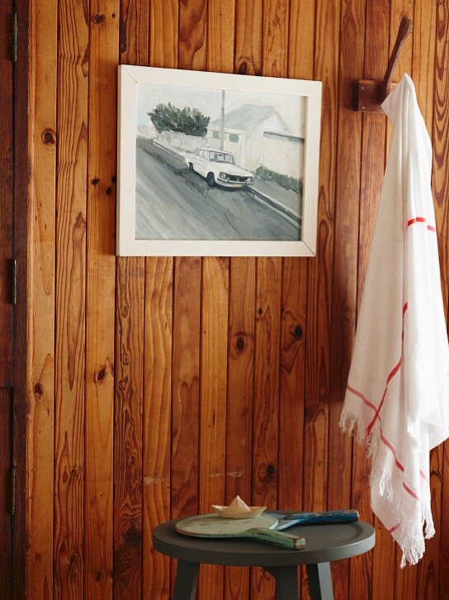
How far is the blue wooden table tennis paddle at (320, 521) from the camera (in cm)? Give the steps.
Edge pixels: (272, 528), (359, 518)
Real span ≈ 21.3 cm
Span in the image = √((359 - 272)² + (528 - 518)²) = 88 px
Focal length ≈ 980 px
Distance from the camera = focal length · real span / span in the image = 980 · 21.3 / 88 = 237.2 cm
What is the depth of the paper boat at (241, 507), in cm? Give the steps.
Edge pixels: (211, 507), (265, 507)
Real span ≈ 12.7 cm
Span in the image = 265 - 211 = 54 px
Distance from the camera = focal length · real span / span in the image = 980 · 12.7 / 54 = 230.5 cm
